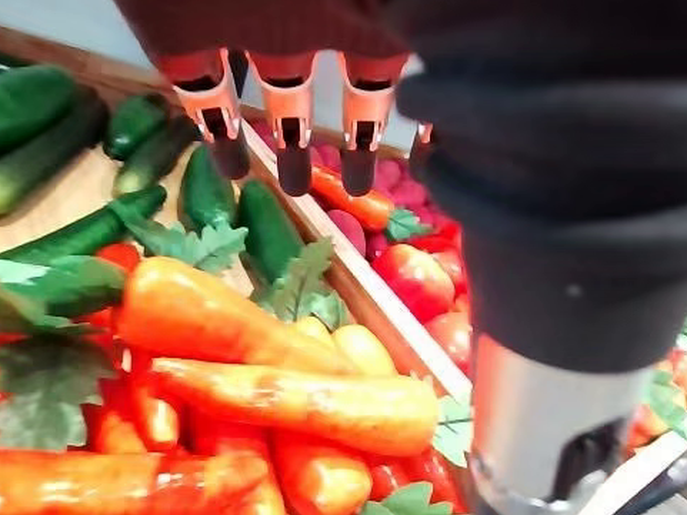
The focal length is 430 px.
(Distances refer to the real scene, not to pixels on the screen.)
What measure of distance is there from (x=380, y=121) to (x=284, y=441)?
16.1 cm

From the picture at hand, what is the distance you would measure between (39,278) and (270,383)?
105mm

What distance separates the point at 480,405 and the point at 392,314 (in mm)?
242

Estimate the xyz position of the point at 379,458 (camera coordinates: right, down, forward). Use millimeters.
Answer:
(19, 109, 226)

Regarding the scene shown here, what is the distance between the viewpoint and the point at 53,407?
184mm

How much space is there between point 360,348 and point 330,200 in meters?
0.215

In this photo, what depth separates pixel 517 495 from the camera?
0.259 ft

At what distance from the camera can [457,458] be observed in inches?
8.92

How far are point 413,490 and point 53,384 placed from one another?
17.8cm

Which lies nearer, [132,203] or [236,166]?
[236,166]

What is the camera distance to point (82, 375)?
198 mm

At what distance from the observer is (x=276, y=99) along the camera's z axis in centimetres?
15.3

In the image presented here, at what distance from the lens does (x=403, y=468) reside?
0.230 meters

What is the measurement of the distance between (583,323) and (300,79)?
11.8cm

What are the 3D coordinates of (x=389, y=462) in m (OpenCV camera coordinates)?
(0.025, 0.112, 0.228)

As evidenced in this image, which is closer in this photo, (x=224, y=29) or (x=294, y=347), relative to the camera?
(x=224, y=29)

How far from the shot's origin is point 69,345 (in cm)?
20.4

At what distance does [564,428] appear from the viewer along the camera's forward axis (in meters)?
0.070

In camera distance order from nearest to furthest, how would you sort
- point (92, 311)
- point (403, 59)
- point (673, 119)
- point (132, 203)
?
point (673, 119), point (403, 59), point (92, 311), point (132, 203)

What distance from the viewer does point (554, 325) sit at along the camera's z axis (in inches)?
2.47

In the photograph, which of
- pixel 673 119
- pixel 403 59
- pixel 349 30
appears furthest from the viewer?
pixel 403 59

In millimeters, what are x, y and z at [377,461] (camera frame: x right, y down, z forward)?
(19, 111, 227)
